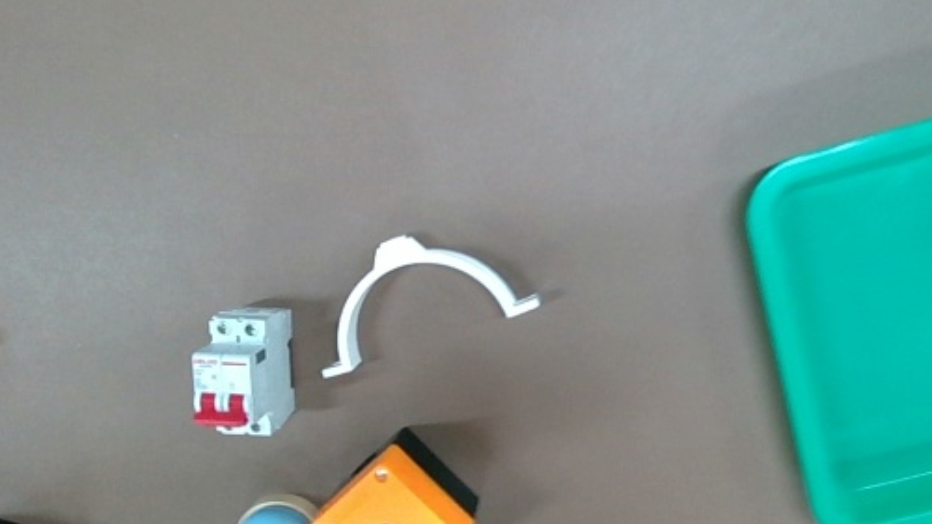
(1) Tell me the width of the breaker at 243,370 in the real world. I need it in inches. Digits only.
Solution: 2.4
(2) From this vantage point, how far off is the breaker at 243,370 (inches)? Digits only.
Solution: 17.0
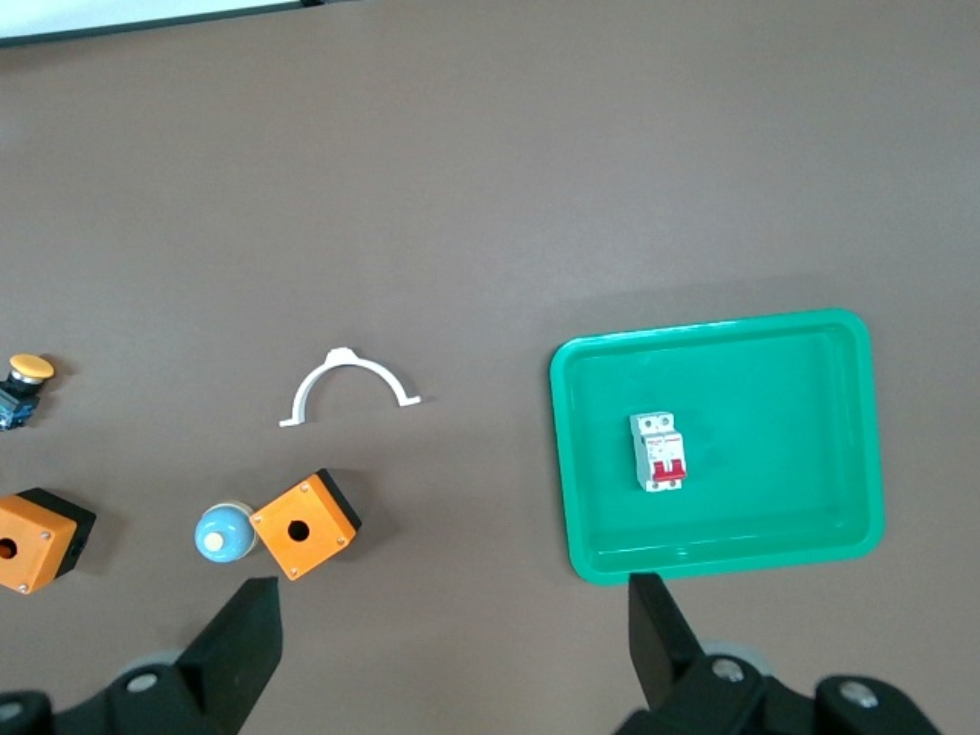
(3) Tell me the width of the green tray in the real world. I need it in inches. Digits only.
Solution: 13.0
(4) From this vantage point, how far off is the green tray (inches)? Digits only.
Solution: 25.0
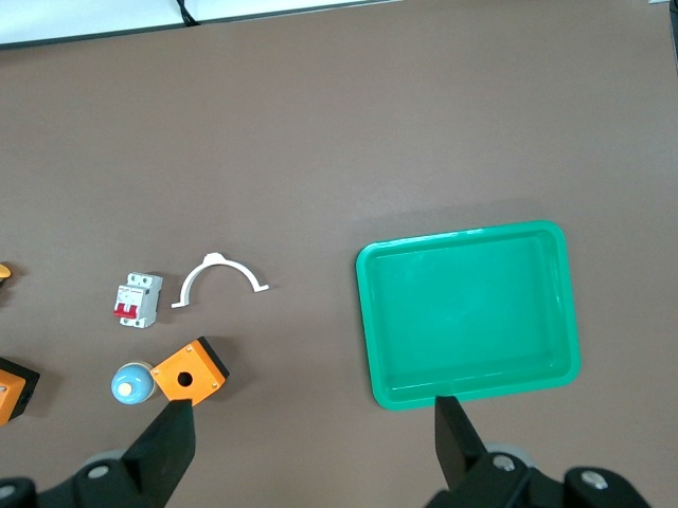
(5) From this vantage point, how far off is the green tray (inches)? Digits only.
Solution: 25.9
